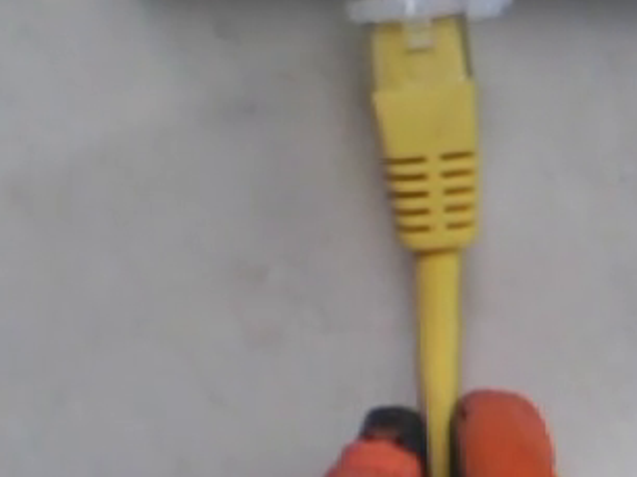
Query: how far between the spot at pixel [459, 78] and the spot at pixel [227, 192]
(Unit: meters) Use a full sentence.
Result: The estimated distance from the spot at pixel [227, 192] to the spot at pixel [459, 78] is 0.034 meters.
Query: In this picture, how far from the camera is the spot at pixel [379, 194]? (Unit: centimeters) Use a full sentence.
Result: In this image, the depth of the spot at pixel [379, 194] is roughly 13.2 centimeters.
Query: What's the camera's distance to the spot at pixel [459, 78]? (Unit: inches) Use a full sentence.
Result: From the viewpoint of this photo, the spot at pixel [459, 78] is 4.4 inches away.
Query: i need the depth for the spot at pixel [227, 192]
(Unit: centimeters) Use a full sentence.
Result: Seen from the camera, the spot at pixel [227, 192] lies at a depth of 13.0 centimeters.
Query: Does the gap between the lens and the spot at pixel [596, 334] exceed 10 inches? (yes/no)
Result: no
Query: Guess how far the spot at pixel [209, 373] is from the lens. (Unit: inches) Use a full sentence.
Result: The spot at pixel [209, 373] appears at a camera distance of 5.3 inches.
